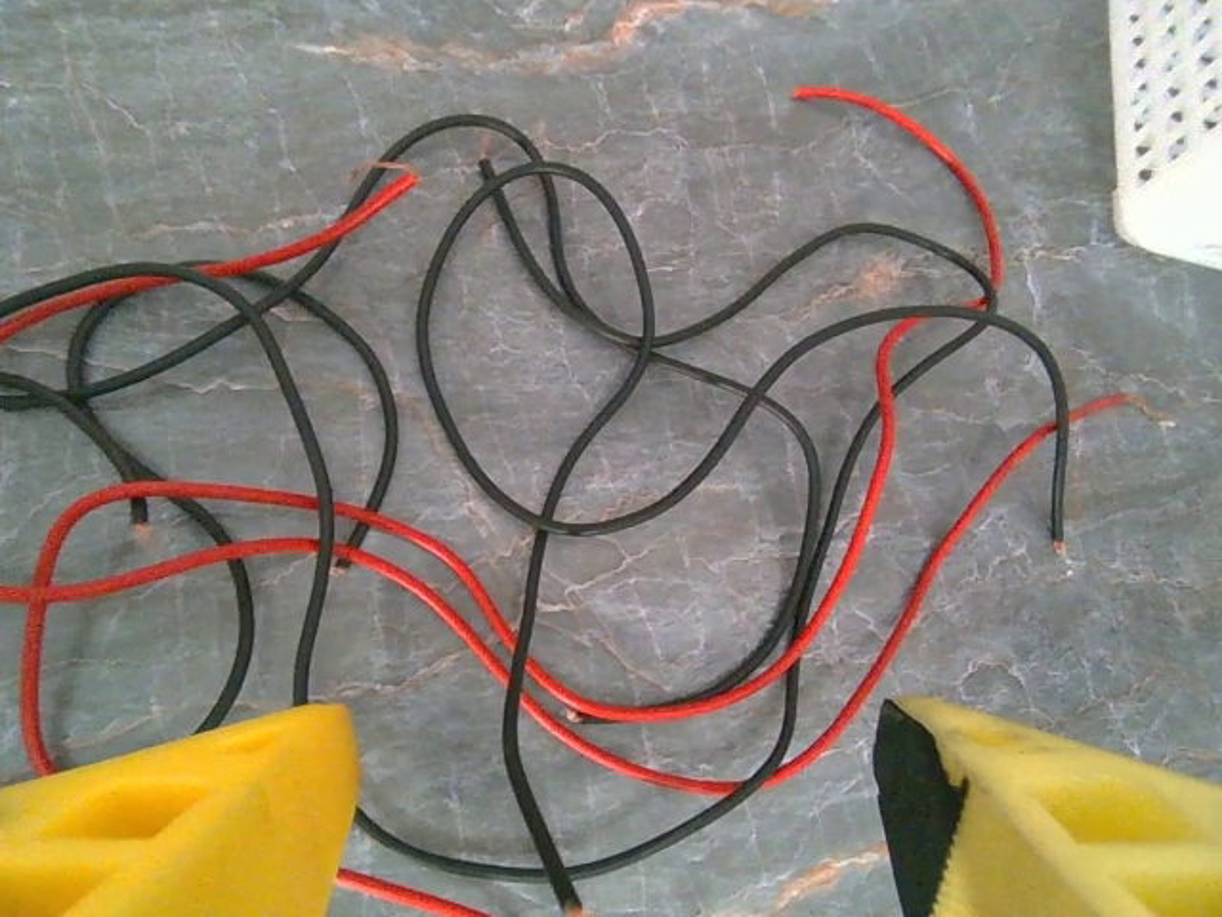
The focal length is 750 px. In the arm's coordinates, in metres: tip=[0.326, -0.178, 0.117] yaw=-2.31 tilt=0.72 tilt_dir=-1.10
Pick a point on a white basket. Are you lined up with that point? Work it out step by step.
White basket: at (1165, 39)
Going straight down, the gripper lands at: (495, 681)
Gap right in the picture ~ 0.211 m
Gap up in the picture ~ 0.202 m
Picture right, in the arm's axes = (cos(yaw), sin(yaw)) = (cos(-2.31), sin(-2.31)) = (-0.674, -0.739)
Picture up, in the arm's axes = (-sin(yaw), cos(yaw)) = (0.739, -0.674)
Move = gap right * picture right + gap up * picture up = 0.211 * (-0.674, -0.739) + 0.202 * (0.739, -0.674) = (0.007, -0.292) m
Goal = tip + move = (0.326, -0.178) + (0.007, -0.292) = (0.333, -0.470) m
Distance to move = sqrt(0.007**2 + (-0.292)**2) = 0.292 m
Lined up (within 0.02 m)? 0.292 >= 0.02, so no
